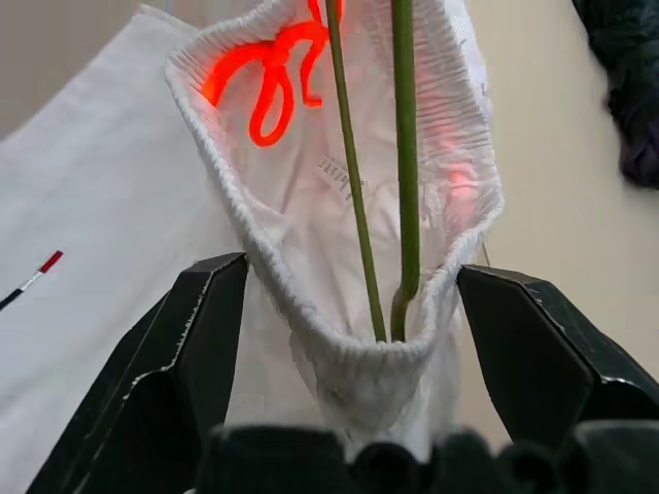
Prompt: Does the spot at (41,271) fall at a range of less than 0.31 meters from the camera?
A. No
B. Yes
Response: B

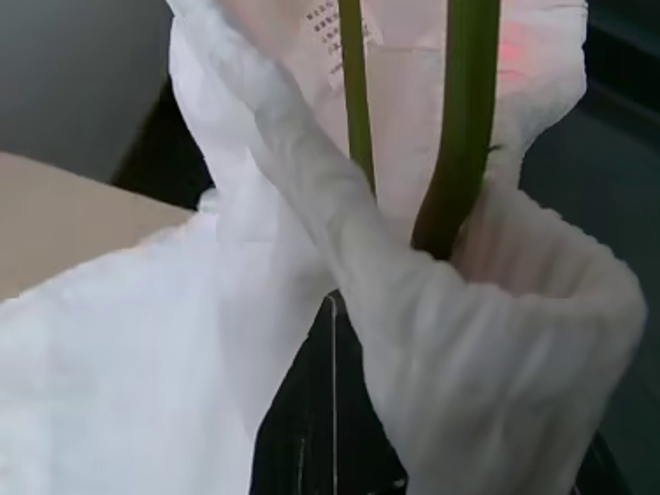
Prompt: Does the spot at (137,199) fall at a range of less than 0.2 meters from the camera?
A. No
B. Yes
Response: A

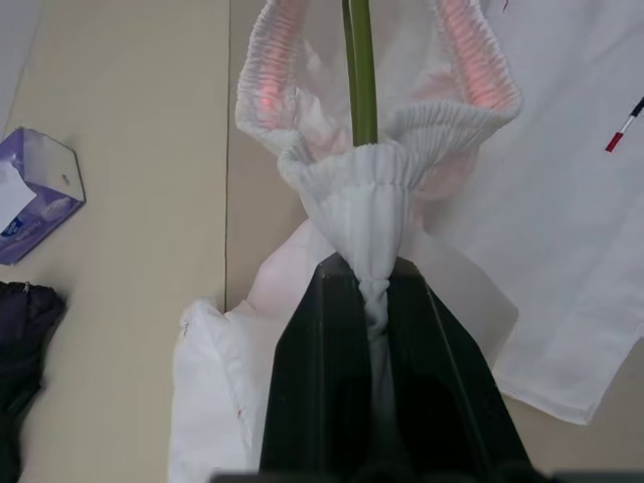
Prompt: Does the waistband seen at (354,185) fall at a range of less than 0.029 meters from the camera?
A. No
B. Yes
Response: A

